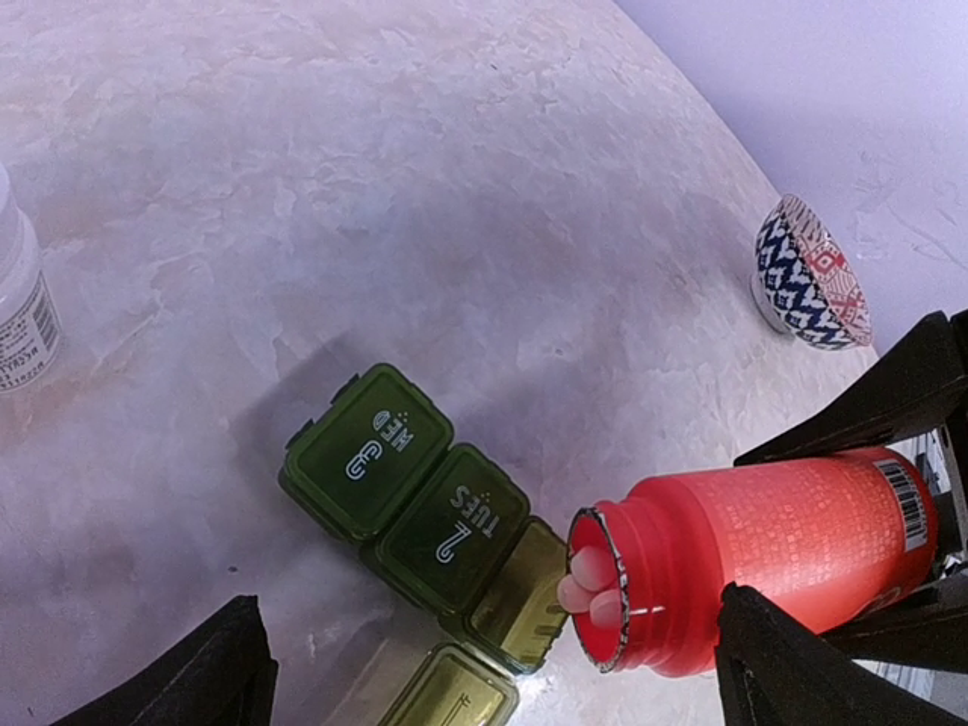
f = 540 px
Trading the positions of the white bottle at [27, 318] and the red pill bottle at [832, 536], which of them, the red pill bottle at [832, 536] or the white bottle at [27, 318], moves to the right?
the white bottle
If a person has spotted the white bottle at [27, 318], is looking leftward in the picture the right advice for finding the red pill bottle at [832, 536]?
no
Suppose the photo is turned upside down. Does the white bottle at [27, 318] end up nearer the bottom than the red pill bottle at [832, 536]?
yes
